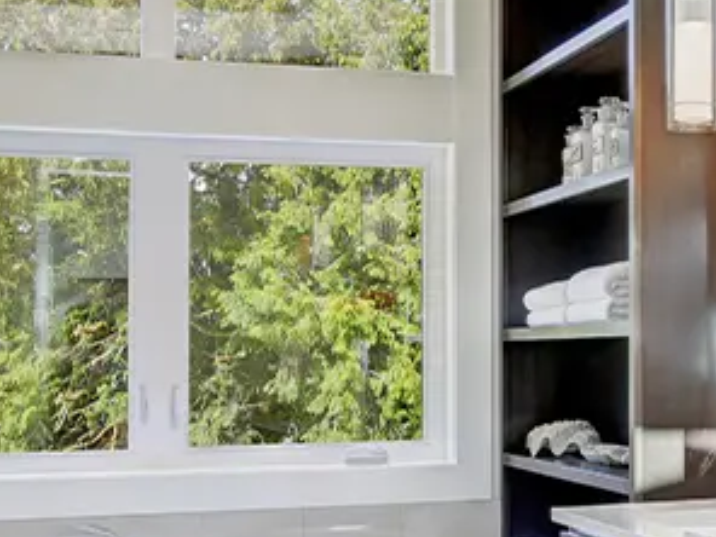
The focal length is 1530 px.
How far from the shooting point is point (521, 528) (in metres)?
4.24

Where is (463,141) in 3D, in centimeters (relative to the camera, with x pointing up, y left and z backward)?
(35, -30, -432)

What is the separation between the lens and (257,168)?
4315 millimetres

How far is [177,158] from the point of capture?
4260 millimetres

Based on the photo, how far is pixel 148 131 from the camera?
13.7 ft

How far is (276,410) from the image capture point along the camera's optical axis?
430cm

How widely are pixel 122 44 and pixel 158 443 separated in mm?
1047

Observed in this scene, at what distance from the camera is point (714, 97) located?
2.61 m

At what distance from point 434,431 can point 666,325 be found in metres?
1.27

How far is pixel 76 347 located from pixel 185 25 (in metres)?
0.89

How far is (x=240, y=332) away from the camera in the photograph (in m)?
4.30

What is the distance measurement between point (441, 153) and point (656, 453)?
4.62ft

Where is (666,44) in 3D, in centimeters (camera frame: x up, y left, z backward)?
(44, -61, -299)

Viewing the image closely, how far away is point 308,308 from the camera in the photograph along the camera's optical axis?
4317 millimetres

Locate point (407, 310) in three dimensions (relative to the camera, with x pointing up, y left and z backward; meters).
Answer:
(-0.12, -0.15, -4.35)

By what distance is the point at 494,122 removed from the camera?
4326mm

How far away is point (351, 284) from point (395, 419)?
0.40 meters

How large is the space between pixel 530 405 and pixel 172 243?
1052mm
